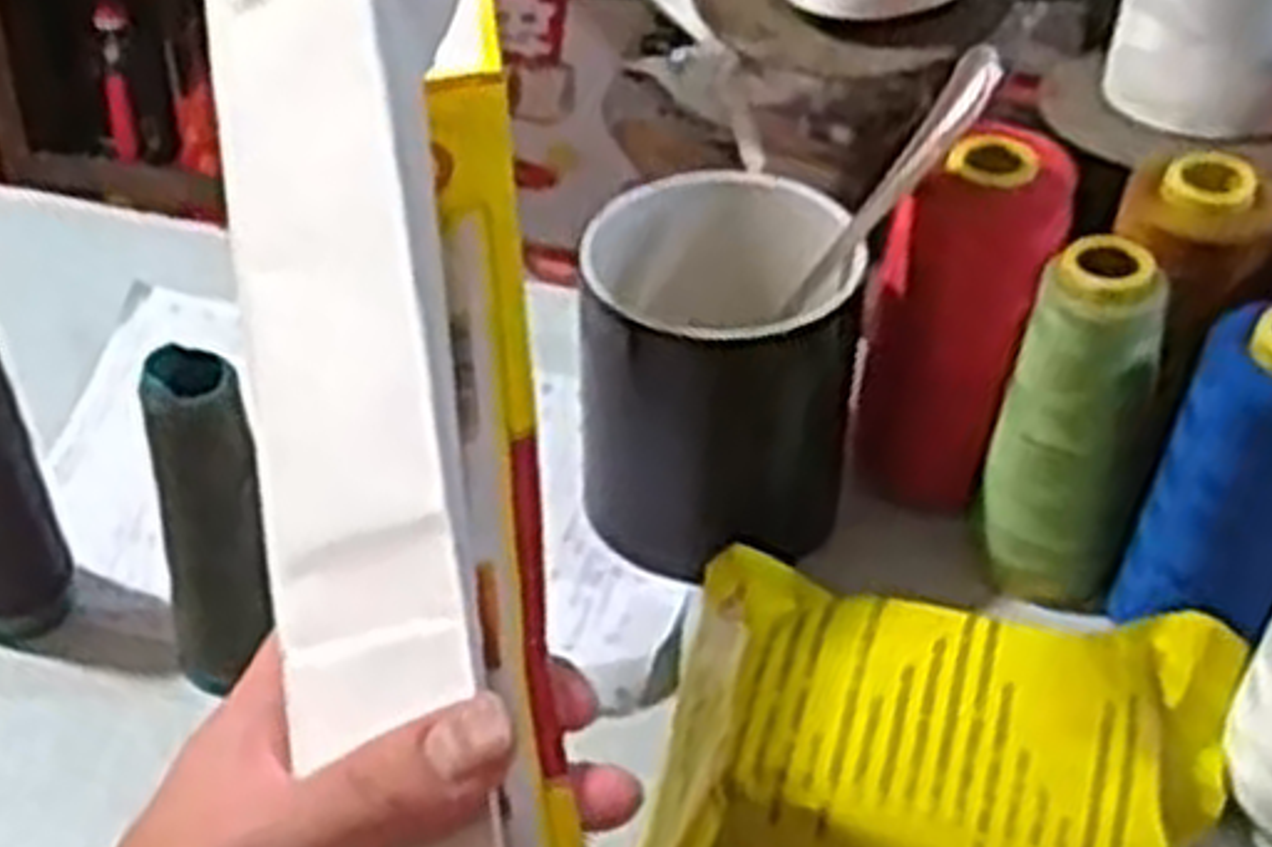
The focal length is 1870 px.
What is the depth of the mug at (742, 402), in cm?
56.4
